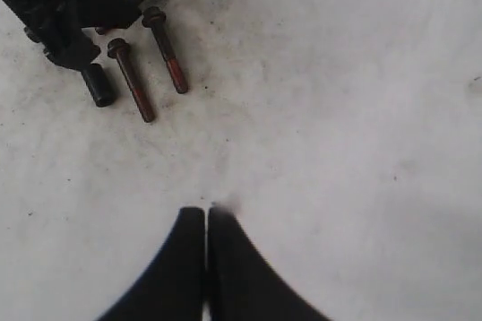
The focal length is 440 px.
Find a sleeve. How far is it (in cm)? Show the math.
Pixel: (98, 84)
Endpoints: (88, 90), (109, 80)
Size in the image = √((109 − 88)² + (90 − 80)²) = 23 px
Physical size ≈ 1.9 cm
Depth = focal length × physical size / size in the image = 440 × 1.9 / 23 = 36.3 cm
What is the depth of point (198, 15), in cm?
35.2
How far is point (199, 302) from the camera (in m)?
0.079
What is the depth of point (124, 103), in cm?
36.3
